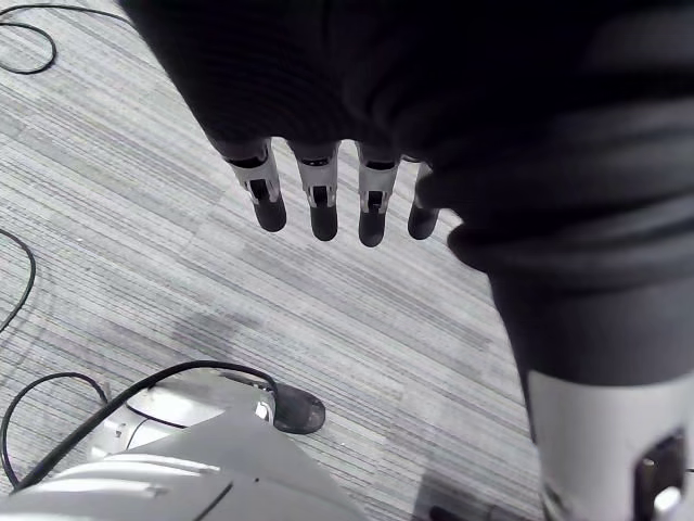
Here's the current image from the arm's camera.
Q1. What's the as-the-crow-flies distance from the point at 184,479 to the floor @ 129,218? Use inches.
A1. Around 21.8 inches, point to point.

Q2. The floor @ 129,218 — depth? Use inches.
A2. It's roughly 21.3 inches from the lens.

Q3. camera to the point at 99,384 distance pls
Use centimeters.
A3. Estimated at 45.8 centimeters.

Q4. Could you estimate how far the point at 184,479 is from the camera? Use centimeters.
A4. Estimated at 12.0 centimeters.

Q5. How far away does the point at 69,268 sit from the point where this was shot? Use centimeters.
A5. That's 49.0 centimeters.

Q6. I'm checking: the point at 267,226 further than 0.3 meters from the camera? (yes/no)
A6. No.

